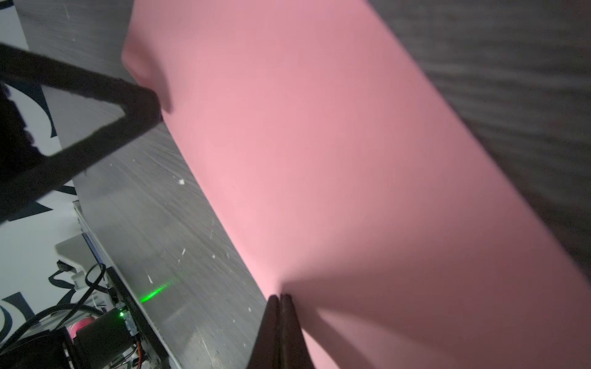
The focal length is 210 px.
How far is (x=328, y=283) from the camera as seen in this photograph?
0.075 metres

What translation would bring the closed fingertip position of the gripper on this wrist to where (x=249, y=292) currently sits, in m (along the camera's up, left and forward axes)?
(-0.004, 0.017, 0.018)

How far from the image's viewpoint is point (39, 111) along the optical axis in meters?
0.385

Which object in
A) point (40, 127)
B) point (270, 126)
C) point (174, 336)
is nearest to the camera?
point (270, 126)

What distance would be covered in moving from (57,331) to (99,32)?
366 mm

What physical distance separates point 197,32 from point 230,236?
0.082 m

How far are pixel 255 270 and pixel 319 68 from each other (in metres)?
0.087

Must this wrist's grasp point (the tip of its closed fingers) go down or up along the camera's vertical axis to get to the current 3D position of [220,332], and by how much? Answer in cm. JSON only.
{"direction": "down", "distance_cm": 5.1}

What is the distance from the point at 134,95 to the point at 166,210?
8.9cm

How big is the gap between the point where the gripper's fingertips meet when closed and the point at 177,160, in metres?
0.092

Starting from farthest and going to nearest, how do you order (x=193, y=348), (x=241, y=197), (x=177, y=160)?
(x=193, y=348) → (x=177, y=160) → (x=241, y=197)

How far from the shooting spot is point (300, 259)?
0.262 ft

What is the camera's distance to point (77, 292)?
43.5 cm

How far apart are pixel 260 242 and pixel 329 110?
0.061 m

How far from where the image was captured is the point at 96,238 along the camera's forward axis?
15.86 inches

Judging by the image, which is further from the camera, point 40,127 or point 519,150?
point 40,127

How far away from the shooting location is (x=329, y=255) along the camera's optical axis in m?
0.071

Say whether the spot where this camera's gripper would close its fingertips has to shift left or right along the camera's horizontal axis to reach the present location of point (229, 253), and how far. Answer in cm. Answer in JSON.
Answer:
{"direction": "left", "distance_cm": 2.9}

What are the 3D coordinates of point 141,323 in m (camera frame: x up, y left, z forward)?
(-0.194, 0.214, 0.312)

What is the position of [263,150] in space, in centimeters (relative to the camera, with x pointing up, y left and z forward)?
(1.1, 0.6, 6.8)

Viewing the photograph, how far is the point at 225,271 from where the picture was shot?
0.123 meters

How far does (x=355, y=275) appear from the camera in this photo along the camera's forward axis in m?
0.067

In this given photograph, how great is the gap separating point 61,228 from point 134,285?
338 millimetres

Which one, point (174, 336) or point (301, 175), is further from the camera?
point (174, 336)

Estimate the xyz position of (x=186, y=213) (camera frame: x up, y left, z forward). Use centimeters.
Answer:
(-1.6, 6.2, 13.3)

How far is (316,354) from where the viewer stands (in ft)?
0.293

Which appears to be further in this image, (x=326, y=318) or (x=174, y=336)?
(x=174, y=336)
